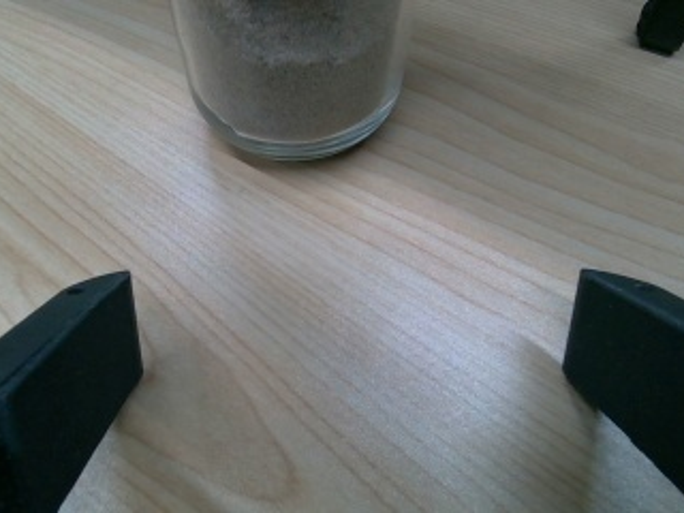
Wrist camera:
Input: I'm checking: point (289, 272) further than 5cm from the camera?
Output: yes
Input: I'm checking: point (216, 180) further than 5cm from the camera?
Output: yes
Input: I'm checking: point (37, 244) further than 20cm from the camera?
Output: no
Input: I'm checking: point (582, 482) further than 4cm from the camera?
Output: yes
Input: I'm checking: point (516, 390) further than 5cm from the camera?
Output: yes
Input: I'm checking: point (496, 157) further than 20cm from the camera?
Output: no
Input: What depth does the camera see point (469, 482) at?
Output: approx. 8.6cm
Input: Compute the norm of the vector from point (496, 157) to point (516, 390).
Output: approx. 6.7cm
